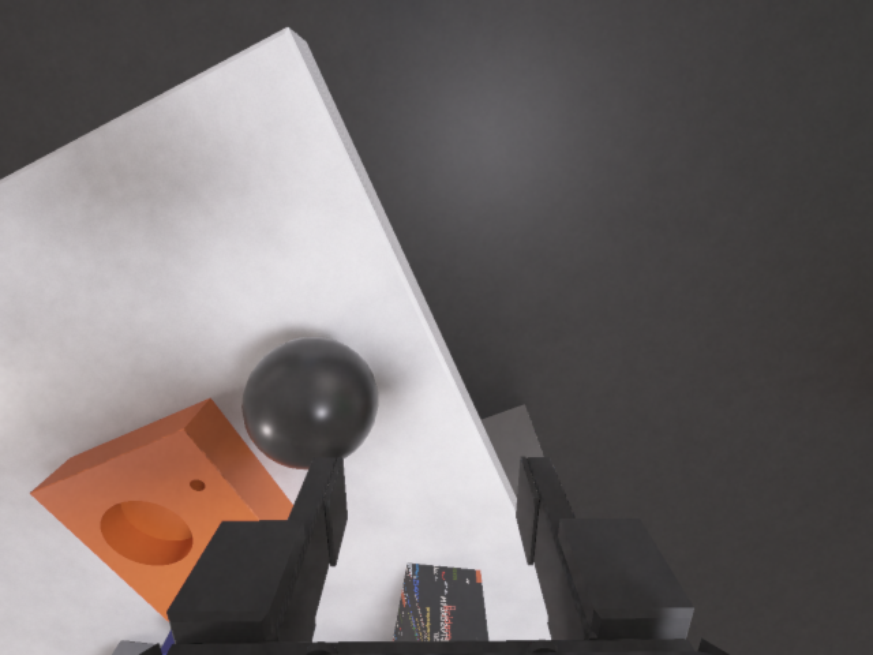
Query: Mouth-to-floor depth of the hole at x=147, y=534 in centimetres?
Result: 1.6
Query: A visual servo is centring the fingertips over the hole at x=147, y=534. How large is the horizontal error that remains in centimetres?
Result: 17.4
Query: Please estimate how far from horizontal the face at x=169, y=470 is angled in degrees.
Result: 0
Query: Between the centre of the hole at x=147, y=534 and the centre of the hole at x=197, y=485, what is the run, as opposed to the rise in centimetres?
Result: 4.6
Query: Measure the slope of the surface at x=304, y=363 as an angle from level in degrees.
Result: 64
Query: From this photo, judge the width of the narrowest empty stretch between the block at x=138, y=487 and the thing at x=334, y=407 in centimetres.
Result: 3.4
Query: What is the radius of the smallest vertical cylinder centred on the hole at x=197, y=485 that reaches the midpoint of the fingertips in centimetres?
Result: 12.9
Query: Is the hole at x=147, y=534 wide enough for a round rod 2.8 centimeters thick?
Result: yes
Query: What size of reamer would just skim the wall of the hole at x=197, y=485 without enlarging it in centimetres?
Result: 0.7
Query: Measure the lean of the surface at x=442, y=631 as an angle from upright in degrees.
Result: 0
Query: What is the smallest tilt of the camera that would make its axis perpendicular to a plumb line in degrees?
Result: 67
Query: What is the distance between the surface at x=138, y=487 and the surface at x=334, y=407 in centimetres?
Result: 12.4
